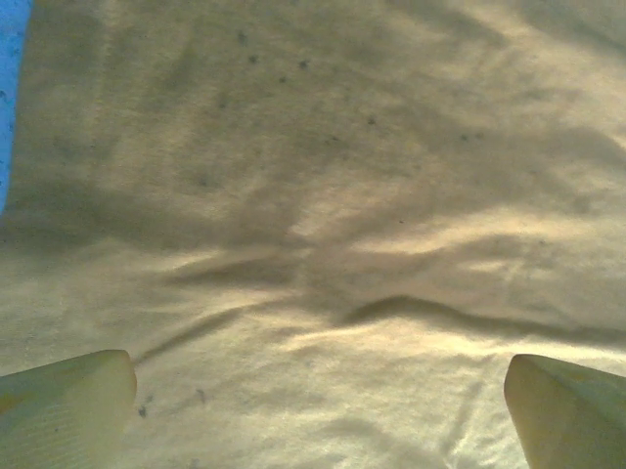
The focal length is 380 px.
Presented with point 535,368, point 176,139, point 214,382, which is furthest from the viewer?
point 214,382

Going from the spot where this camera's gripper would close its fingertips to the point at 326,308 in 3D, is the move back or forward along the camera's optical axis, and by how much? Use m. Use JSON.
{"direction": "forward", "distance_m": 0.060}

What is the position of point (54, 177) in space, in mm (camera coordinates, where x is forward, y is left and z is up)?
(120, 82, 18)

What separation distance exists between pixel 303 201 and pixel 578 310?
14.9cm

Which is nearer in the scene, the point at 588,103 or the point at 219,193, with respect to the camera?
the point at 219,193

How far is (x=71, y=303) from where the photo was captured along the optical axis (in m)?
0.13

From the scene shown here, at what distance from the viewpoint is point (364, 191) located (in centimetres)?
14.4

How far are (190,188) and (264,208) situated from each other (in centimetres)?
2.6

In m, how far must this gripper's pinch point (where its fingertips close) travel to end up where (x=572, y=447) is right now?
0.05

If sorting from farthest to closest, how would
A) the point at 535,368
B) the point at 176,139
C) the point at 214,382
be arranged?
the point at 214,382 > the point at 176,139 > the point at 535,368

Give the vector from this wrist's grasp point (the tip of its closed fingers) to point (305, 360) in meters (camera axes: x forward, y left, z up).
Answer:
(0.064, 0.004, -0.018)

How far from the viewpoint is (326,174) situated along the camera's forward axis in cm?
13.9

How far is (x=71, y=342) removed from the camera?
0.442 ft

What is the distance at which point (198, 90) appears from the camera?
4.83 inches

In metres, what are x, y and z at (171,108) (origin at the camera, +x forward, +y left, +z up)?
(0.122, 0.046, 0.040)

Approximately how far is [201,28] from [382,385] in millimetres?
156

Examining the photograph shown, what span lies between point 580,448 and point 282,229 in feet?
0.34

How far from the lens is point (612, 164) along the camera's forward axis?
0.17 meters

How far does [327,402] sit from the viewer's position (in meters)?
0.17

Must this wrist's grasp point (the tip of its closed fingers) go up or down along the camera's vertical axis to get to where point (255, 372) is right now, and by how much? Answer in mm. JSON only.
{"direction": "down", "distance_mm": 22}

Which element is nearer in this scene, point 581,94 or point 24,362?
point 24,362

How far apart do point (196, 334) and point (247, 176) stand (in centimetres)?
6.3

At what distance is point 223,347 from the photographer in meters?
0.15

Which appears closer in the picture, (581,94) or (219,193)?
(219,193)

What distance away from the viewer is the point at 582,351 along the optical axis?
19.1 centimetres

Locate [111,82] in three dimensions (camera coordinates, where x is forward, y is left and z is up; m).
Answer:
(0.117, 0.062, 0.047)

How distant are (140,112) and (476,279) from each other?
0.15 meters
